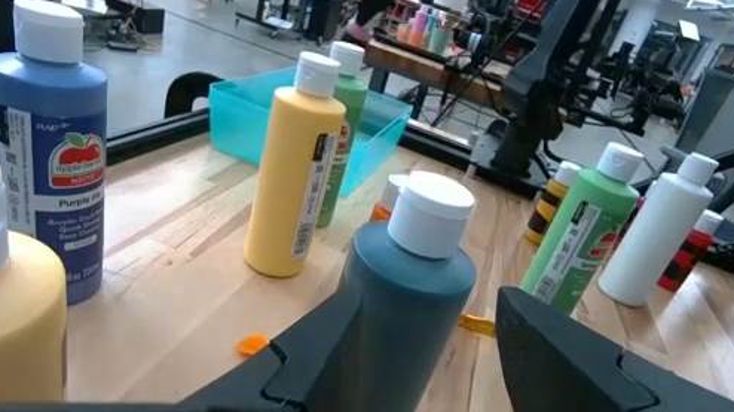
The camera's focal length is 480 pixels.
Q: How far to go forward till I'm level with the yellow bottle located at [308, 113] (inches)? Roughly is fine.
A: approx. 9 in
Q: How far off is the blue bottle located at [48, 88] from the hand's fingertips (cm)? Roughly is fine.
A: approx. 24 cm
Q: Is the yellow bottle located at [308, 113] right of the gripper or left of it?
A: left
